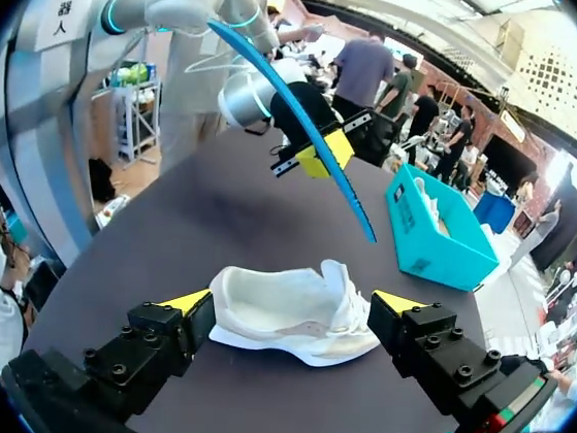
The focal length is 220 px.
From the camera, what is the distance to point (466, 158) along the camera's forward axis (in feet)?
10.793

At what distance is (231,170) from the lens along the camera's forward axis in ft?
1.913

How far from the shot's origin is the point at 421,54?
14.139 feet

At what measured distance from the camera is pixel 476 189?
4.065m

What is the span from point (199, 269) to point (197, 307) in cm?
28.6

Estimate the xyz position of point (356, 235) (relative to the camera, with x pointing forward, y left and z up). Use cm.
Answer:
(52.1, -16.9, -4.8)

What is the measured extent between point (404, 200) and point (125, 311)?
27.59 inches

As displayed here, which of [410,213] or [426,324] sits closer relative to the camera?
[426,324]

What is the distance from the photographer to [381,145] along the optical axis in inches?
64.80

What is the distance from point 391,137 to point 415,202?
1.380 m

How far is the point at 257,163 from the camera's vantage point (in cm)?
64.7

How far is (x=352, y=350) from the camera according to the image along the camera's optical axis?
25.7cm

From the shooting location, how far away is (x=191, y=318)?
3.07 inches

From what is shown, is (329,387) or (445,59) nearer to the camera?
(329,387)

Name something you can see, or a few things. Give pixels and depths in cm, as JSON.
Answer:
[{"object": "curved insole", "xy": [313, 133], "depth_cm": 13.3}]

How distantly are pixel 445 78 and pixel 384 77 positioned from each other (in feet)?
18.910

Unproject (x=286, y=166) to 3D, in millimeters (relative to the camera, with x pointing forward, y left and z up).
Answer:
(255, 3, 60)

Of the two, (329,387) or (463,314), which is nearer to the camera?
(329,387)
